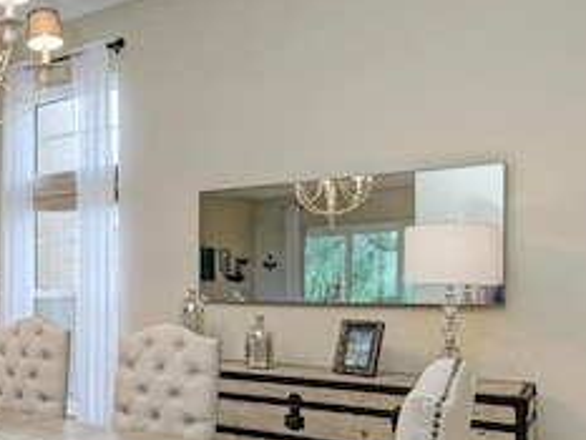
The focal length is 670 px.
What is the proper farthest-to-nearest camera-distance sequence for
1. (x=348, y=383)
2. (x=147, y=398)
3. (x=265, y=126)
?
(x=265, y=126)
(x=348, y=383)
(x=147, y=398)

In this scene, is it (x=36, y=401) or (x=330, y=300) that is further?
(x=330, y=300)

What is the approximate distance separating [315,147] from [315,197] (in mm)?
258

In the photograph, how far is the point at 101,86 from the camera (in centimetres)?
401

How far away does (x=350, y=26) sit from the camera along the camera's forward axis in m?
3.54

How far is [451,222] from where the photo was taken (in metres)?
3.14

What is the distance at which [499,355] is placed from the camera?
316 cm

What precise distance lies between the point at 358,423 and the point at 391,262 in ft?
2.55

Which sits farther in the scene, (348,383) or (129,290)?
(129,290)

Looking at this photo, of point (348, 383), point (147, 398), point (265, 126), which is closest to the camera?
point (147, 398)

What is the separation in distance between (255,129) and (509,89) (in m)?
1.16

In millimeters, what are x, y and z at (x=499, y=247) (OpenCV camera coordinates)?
(744, 125, 2942)

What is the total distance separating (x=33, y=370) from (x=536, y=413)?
2.07 meters

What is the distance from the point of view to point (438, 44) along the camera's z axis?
11.1ft

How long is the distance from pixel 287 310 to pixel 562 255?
118 cm

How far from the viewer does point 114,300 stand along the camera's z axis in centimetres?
385

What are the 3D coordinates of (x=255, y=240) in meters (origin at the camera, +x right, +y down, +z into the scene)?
(-0.22, 0.11, 3.62)

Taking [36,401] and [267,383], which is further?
[267,383]

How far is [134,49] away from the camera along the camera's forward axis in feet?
13.2

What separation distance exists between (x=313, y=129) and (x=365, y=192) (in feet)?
1.45

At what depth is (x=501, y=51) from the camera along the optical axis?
10.7 feet

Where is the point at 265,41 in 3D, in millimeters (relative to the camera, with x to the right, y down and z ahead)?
(-186, -920, 3710)

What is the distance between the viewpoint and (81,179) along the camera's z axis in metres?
3.98
